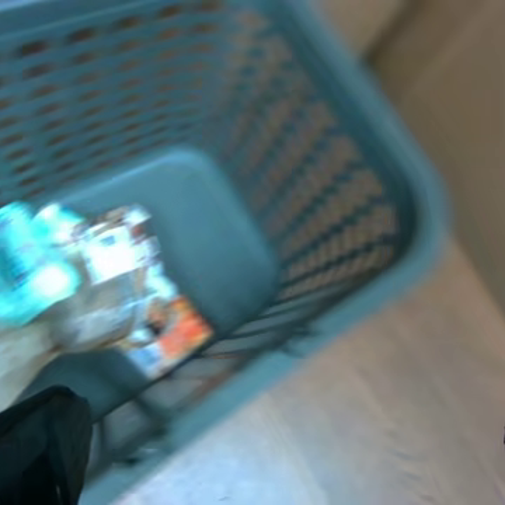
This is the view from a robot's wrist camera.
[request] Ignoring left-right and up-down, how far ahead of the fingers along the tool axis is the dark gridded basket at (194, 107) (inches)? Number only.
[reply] 17.2
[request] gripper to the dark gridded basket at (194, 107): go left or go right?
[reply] left
